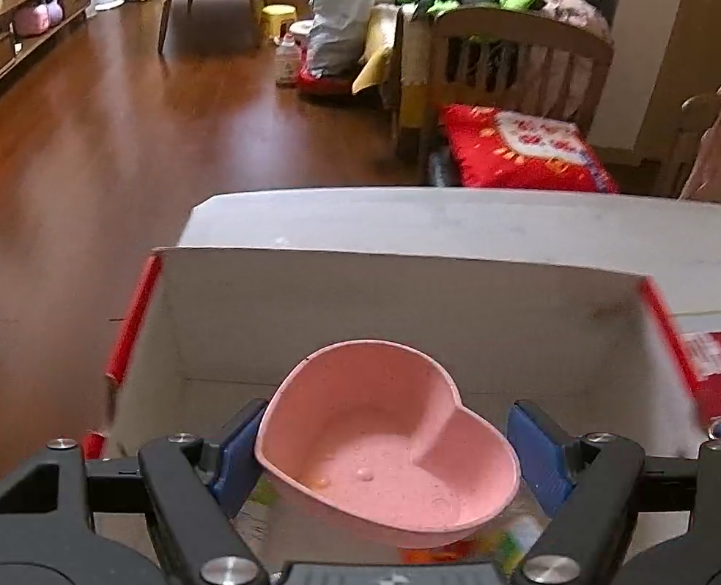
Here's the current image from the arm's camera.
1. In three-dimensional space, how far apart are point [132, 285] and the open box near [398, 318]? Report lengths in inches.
About 52.3 in.
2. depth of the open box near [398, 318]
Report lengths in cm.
Roughly 30.5 cm from the viewpoint.
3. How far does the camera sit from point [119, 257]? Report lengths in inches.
Its depth is about 60.4 in.
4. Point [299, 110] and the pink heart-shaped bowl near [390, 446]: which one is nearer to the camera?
The pink heart-shaped bowl near [390, 446] is the nearer one.
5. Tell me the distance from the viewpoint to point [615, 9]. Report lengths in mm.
Roughly 1726 mm.
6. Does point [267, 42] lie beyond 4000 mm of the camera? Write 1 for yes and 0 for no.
0
